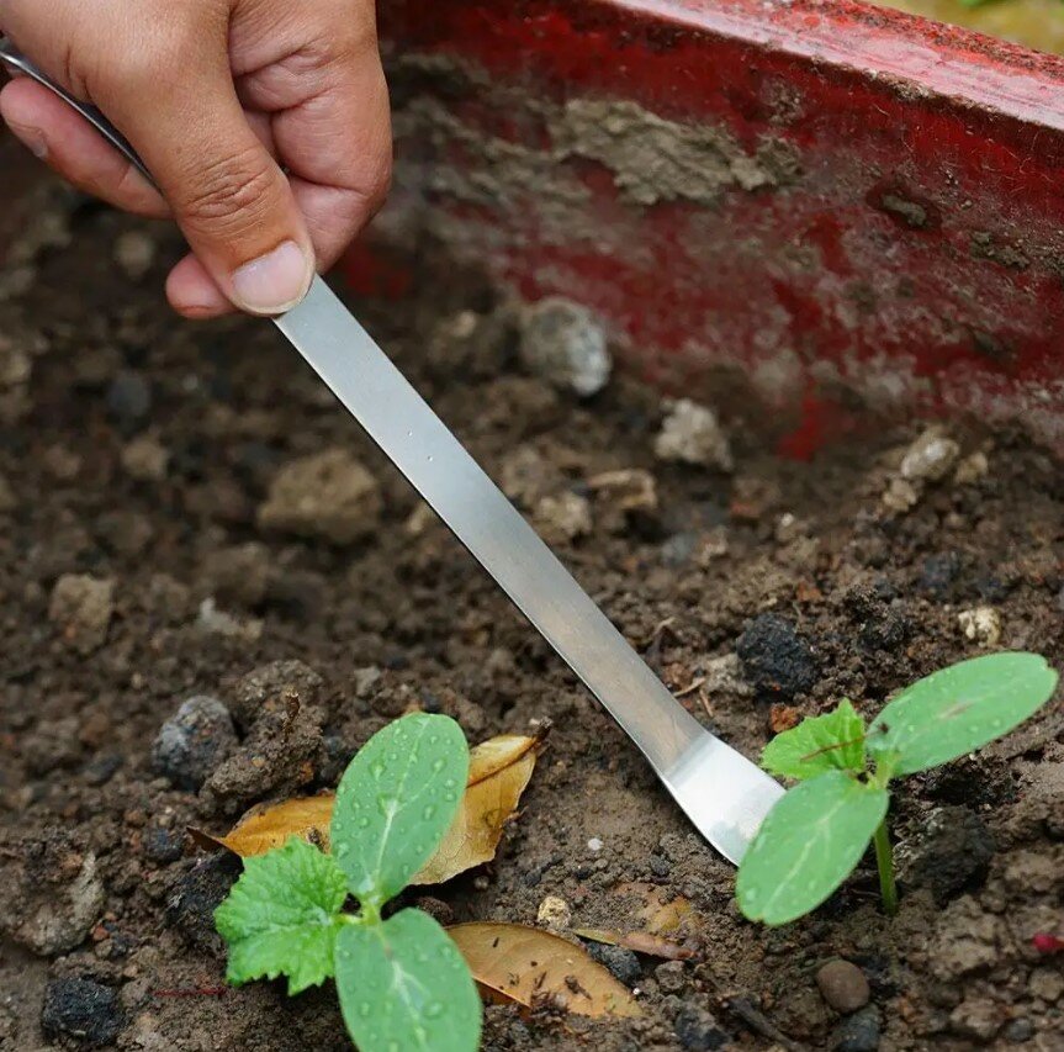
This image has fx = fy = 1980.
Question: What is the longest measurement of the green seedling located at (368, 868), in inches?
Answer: roughly 2.1 in

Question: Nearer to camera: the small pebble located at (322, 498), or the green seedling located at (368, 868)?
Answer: the green seedling

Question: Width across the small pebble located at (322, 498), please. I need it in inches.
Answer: roughly 1.0 in

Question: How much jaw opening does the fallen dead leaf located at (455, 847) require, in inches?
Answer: roughly 1.0 in

